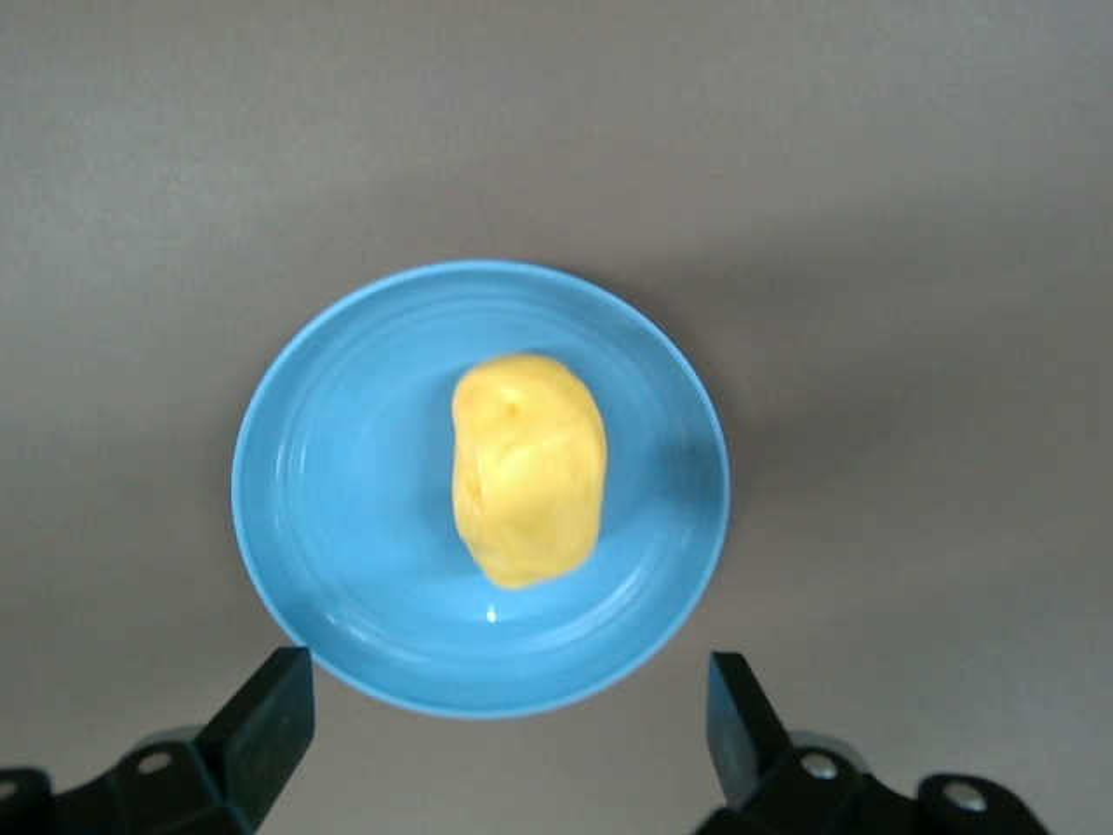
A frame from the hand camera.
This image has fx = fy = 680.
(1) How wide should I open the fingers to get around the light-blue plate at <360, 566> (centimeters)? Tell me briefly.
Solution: About 19.7 cm, judging by the image.
